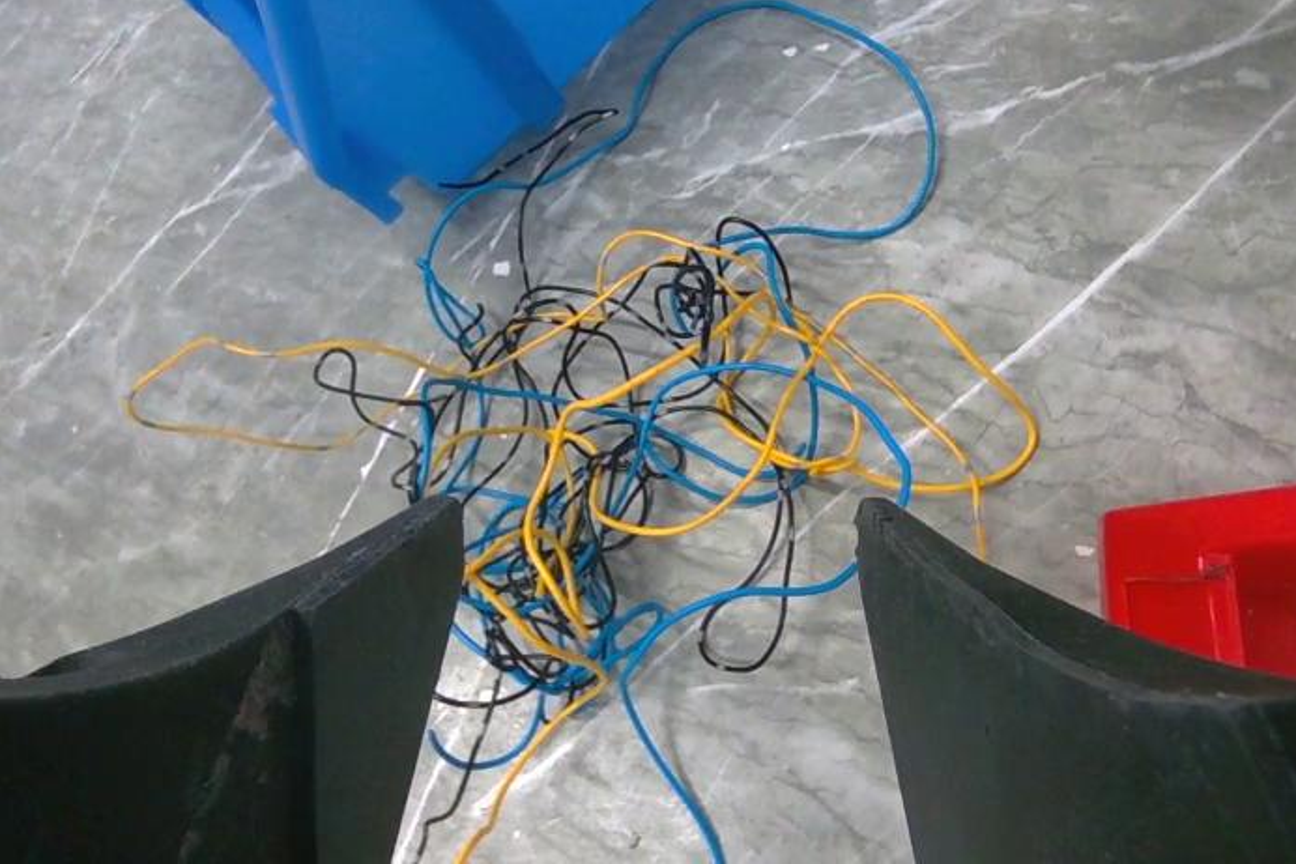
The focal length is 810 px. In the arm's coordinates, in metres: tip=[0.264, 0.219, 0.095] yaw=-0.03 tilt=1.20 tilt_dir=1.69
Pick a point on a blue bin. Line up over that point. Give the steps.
Blue bin: at (416, 60)
Going straight down, the gripper lands at: (773, 564)
Error right in the image: about -0.088 m
Error up in the image: about 0.144 m
Image right, in the arm's axes = (cos(yaw), sin(yaw)) = (cos(-0.03), sin(-0.03)) = (1.000, -0.030)
Image up, in the arm's axes = (-sin(yaw), cos(yaw)) = (0.030, 1.000)
Move = error right * image right + error up * image up = -0.088 * (1.000, -0.030) + 0.144 * (0.030, 1.000) = (-0.084, 0.147) m
New position = tip + move = (0.264, 0.219) + (-0.084, 0.147) = (0.180, 0.366) m
Distance to move = sqrt((-0.084)^2 + 0.147^2) = 0.169 m
Lined up already (within 0.02 m)? 0.169 >= 0.02, so no
